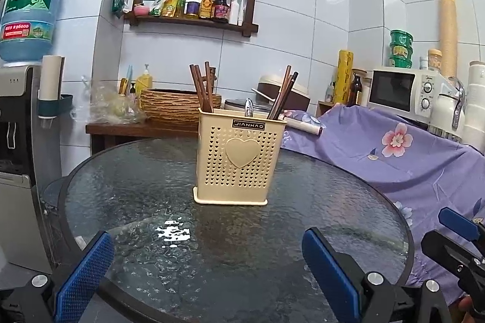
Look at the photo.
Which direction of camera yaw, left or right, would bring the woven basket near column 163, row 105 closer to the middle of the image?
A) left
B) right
A) left
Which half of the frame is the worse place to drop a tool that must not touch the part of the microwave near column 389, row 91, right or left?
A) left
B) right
B) right
